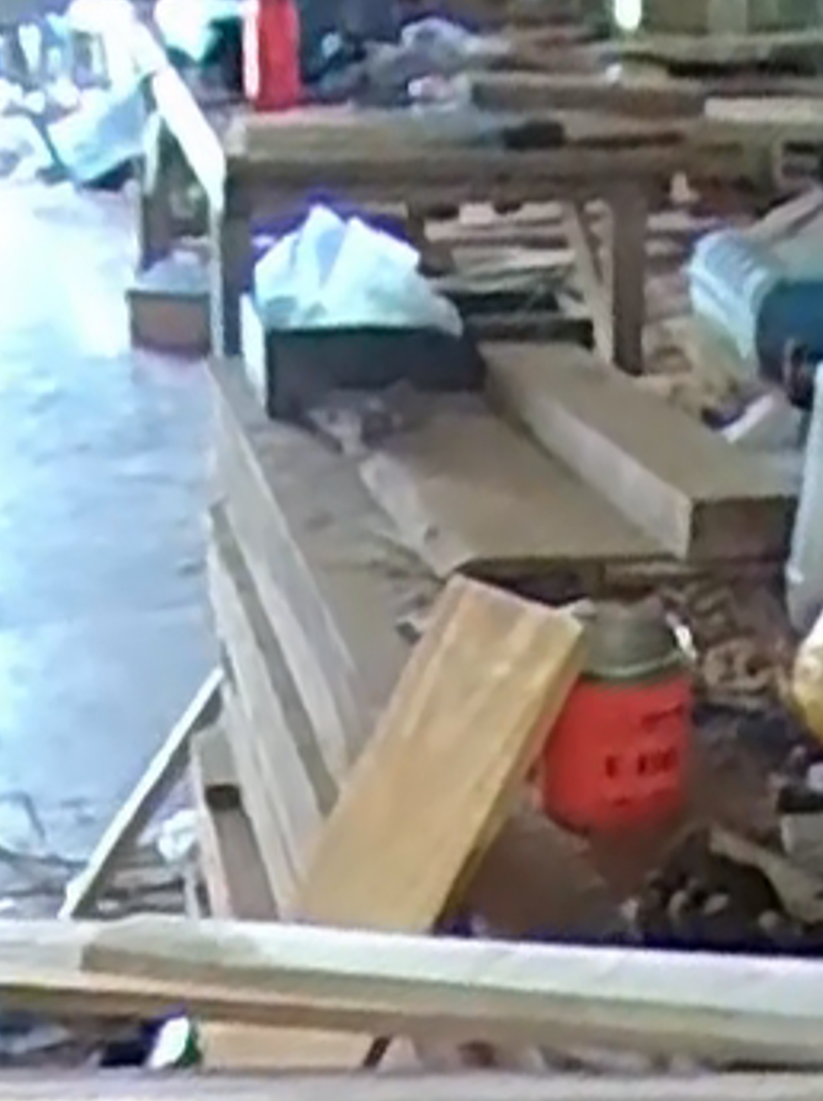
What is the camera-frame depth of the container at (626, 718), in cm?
99.0
